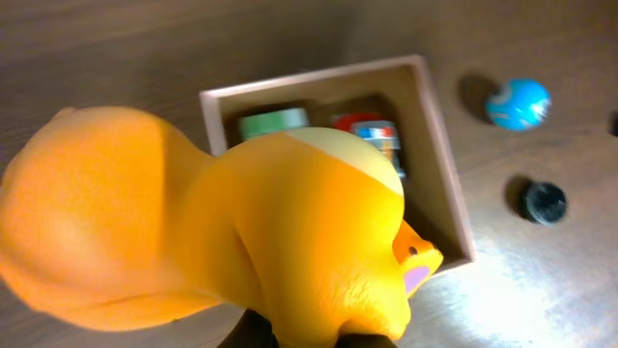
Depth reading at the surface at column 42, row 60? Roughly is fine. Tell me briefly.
Looks like 32 cm.
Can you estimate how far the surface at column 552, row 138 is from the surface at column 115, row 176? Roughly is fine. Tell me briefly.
50 cm or so.
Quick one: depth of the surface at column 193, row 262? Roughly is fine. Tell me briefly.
Roughly 8 cm from the viewpoint.
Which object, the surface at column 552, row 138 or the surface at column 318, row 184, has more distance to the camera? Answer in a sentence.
The surface at column 552, row 138 is the farther one.
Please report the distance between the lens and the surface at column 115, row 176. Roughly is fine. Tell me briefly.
About 8 cm from the camera.
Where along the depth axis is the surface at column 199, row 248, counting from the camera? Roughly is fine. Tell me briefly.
8 cm, roughly.
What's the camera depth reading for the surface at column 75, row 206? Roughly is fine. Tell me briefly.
Maybe 8 cm.
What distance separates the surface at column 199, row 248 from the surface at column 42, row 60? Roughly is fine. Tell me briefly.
Around 37 cm.
